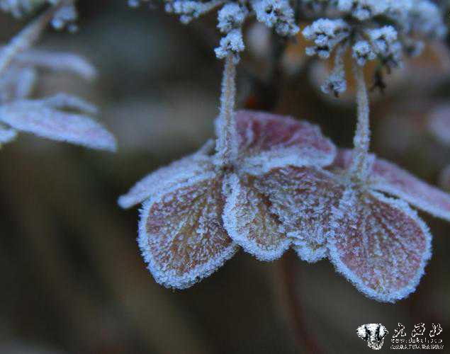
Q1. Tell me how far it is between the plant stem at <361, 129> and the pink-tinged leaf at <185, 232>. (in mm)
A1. 32

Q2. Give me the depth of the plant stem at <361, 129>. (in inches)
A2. 5.1

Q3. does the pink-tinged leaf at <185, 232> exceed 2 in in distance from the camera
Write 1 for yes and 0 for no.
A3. 1

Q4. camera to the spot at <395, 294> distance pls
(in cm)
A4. 12.1

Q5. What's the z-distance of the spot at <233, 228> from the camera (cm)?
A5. 12.0

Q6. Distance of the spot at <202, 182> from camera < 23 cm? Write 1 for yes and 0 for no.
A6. 1

